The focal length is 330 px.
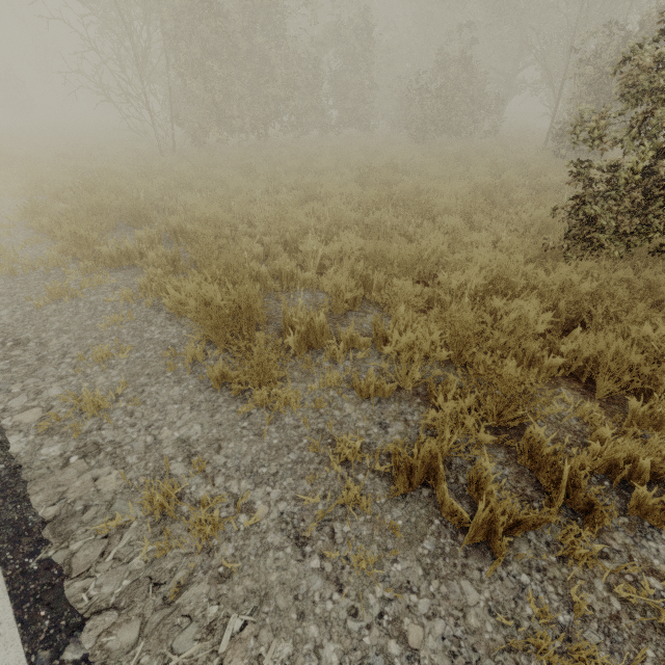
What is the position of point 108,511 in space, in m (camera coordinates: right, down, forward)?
(-1.35, 1.08, 2.01)

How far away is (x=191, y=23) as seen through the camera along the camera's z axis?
11.9 meters

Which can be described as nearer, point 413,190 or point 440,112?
point 413,190

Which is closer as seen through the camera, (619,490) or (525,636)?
(525,636)

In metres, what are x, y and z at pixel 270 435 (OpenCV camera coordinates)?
(-0.46, 0.77, 2.49)

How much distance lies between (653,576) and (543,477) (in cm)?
63

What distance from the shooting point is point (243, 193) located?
24.5 ft

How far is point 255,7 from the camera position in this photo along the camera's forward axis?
510 inches

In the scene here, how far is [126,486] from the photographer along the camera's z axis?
7.09ft

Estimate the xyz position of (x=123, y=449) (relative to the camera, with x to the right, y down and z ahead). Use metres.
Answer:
(-1.51, 0.84, 2.39)

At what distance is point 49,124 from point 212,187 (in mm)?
27095

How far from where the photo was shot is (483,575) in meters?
1.76

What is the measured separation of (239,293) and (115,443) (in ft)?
4.94

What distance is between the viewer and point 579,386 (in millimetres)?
3086

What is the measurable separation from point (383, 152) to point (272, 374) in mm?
13282

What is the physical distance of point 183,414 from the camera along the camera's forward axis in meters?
2.66

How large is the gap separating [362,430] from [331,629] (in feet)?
3.86

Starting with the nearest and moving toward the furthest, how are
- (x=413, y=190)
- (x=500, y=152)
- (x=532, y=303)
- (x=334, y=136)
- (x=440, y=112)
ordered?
(x=532, y=303) → (x=413, y=190) → (x=500, y=152) → (x=440, y=112) → (x=334, y=136)

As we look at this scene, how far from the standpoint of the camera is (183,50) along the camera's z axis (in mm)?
11602

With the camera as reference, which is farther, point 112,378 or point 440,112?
point 440,112

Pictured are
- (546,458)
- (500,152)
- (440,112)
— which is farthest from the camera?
(440,112)

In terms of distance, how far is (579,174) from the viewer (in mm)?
4438
